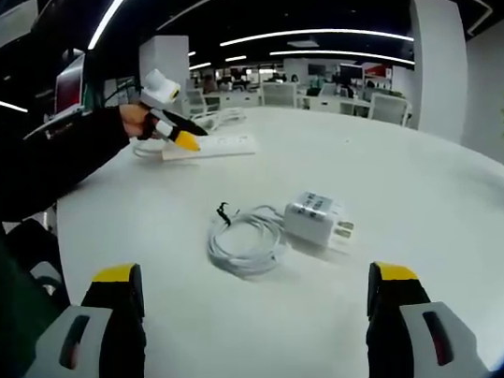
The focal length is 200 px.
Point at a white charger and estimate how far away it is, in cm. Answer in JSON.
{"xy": [316, 218], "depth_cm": 16.6}
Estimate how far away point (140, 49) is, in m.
3.678
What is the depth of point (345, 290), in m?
0.129
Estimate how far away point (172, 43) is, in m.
3.701
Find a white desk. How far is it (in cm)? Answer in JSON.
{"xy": [406, 191], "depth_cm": 27.2}
